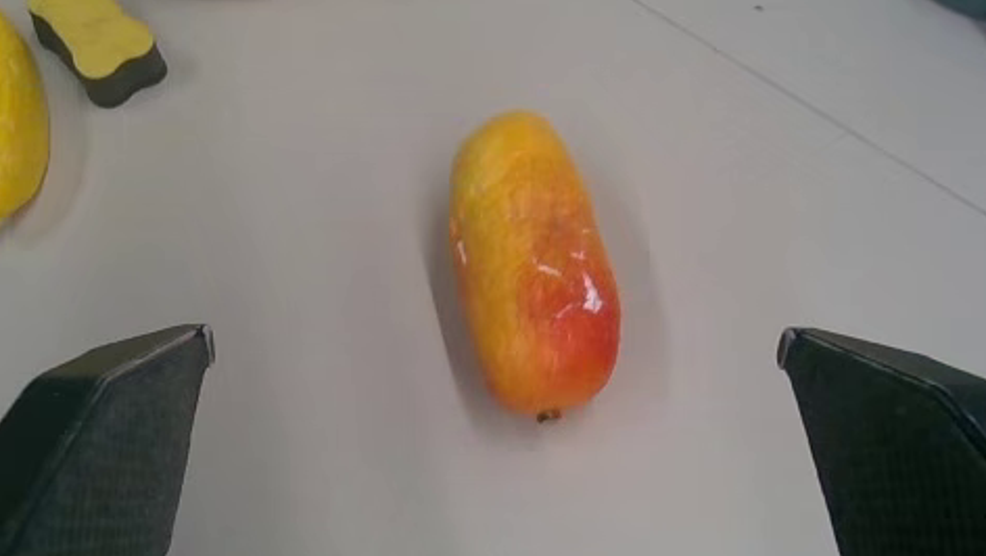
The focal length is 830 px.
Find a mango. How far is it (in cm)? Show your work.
Pixel: (533, 262)
Edges: (459, 287), (603, 243)
Size in the image = √((603 − 459)² + (287 − 243)²) = 151 px
Physical size ≈ 5.0 cm
Depth = focal length × physical size / size in the image = 830 × 5.0 / 151 = 27.5 cm
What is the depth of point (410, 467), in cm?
26.5
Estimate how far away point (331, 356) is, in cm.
28.6
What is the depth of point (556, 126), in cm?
34.3
